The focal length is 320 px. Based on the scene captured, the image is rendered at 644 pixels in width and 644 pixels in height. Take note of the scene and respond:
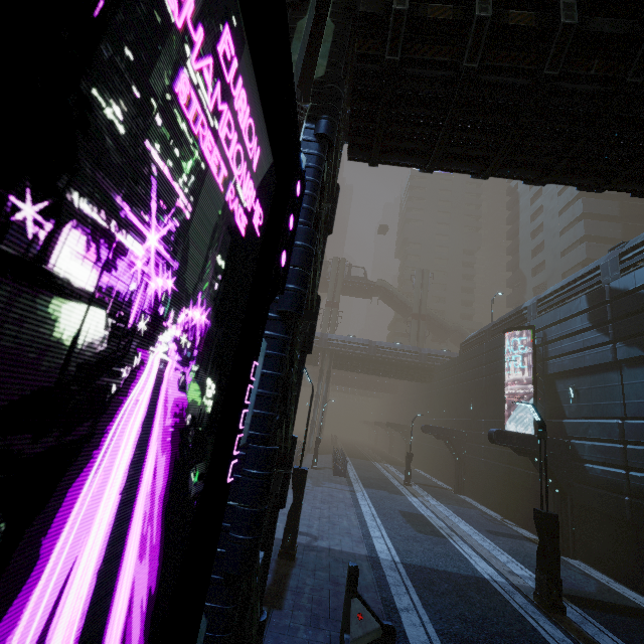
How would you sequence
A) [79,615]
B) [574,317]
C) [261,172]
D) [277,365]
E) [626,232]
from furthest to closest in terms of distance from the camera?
[626,232]
[574,317]
[277,365]
[261,172]
[79,615]

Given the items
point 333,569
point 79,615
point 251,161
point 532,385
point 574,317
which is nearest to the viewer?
point 79,615

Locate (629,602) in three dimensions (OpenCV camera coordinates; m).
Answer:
(10.05, 9.17, 10.53)

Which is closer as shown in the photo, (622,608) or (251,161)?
(251,161)

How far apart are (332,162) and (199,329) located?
7.21 metres

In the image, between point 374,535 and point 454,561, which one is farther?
point 374,535

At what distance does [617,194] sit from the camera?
38219 millimetres

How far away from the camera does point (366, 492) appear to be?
20703mm

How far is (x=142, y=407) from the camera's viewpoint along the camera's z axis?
3.49 ft

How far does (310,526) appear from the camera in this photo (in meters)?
12.6

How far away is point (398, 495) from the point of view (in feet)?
70.4

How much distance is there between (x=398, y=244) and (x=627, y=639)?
76185 millimetres

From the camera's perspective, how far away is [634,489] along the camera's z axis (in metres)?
11.9

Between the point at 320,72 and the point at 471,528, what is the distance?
19.7m

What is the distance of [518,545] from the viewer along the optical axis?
1469 centimetres

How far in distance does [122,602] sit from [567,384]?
20368 millimetres

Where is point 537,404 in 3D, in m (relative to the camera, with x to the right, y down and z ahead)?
(12.43, 4.72, 18.55)

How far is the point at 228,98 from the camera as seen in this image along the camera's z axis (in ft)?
4.45

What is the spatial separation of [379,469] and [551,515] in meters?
25.2

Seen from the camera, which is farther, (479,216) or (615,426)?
(479,216)

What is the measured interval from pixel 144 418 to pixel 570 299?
21564mm

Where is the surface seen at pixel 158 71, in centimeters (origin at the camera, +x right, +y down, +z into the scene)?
(-46, -70, 90)

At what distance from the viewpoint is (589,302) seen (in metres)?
15.5
